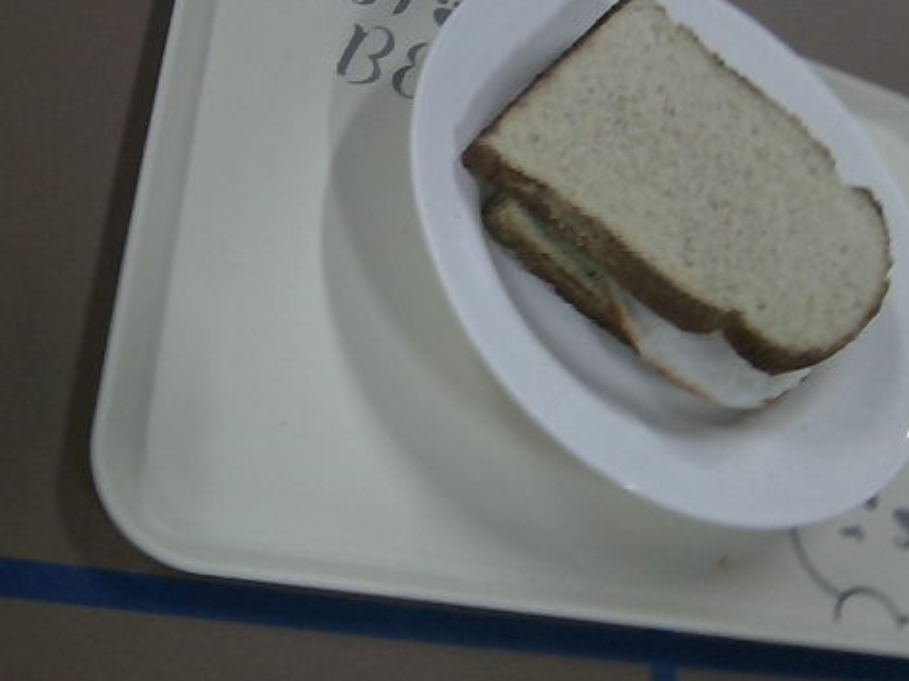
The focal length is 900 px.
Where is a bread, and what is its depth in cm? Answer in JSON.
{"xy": [699, 196], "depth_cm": 31.0}
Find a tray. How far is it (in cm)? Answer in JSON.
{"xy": [304, 420], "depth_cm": 27.6}
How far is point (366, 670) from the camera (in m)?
0.258
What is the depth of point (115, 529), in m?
0.248
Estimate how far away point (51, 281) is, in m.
0.267
